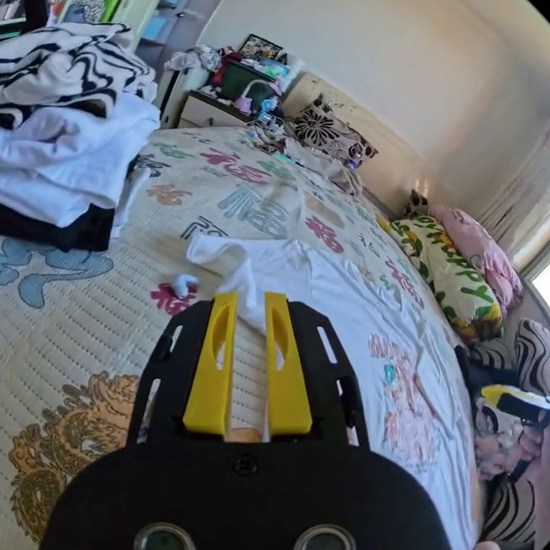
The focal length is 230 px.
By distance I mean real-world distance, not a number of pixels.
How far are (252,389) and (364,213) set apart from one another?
44.49 inches

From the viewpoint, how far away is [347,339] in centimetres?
31.2

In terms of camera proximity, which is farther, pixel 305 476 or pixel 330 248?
pixel 330 248

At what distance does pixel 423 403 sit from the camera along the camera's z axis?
316 millimetres

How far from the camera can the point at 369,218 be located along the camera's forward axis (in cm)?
109.3

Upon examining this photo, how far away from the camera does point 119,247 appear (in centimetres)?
20.6

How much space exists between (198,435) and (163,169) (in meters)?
0.424

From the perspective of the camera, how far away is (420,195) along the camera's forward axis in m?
1.565

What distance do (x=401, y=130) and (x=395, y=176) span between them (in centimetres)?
41.6

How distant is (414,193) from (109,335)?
203.3 centimetres

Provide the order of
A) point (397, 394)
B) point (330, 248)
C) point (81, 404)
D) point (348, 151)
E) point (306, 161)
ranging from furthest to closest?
point (348, 151) → point (306, 161) → point (330, 248) → point (397, 394) → point (81, 404)

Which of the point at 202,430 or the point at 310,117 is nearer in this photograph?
the point at 202,430

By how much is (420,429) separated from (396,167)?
1.909m

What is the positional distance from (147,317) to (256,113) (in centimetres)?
161.6

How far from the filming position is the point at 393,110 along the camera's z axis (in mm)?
1454

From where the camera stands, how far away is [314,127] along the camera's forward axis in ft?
4.431

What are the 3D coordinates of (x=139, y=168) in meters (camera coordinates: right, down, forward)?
(-0.201, -0.165, 0.280)

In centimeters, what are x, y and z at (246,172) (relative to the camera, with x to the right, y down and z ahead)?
(-7.2, -27.8, 57.5)

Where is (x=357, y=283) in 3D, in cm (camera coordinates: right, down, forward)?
(17.3, 1.6, 45.4)

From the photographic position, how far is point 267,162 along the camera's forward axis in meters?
0.759

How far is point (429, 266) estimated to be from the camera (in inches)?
41.93

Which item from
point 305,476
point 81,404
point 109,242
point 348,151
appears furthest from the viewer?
point 348,151

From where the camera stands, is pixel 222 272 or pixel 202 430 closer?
pixel 202 430
